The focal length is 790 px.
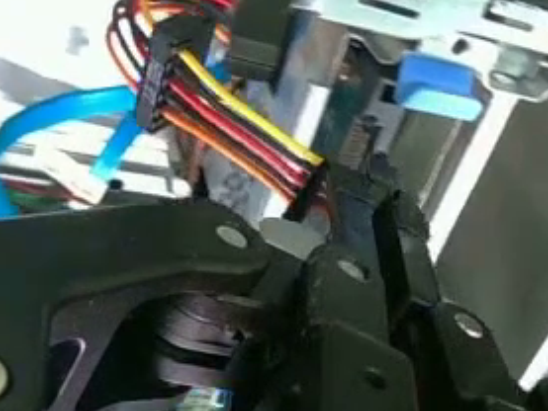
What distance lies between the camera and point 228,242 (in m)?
0.110

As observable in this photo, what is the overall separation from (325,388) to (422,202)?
106 millimetres

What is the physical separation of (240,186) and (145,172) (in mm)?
130

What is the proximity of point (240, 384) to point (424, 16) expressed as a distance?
0.073 m

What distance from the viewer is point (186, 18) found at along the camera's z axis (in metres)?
0.159

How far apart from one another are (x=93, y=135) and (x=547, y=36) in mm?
216

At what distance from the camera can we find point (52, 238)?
0.302 ft

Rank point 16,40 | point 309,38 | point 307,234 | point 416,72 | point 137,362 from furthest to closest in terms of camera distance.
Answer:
point 16,40 > point 309,38 > point 416,72 > point 307,234 > point 137,362

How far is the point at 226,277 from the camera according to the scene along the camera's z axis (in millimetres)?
104

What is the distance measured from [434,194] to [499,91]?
0.029 metres

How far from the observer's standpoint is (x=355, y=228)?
5.35 inches

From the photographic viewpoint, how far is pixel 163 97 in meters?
0.158

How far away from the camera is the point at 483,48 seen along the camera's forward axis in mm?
157

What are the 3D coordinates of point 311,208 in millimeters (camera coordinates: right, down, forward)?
(7, 1, 151)

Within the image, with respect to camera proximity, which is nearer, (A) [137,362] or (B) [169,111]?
(A) [137,362]

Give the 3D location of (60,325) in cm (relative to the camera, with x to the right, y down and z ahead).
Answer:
(-2.3, 1.3, 8.5)

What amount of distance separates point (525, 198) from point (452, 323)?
0.141 metres

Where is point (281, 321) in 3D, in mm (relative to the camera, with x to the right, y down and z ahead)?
(1, 17, 111)

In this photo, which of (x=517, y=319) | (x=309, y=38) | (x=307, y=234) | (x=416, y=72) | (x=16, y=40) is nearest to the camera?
(x=307, y=234)

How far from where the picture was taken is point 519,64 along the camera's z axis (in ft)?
0.537

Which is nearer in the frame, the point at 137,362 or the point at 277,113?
the point at 137,362

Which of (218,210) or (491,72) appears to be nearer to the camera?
(218,210)

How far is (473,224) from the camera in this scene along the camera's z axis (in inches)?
10.92
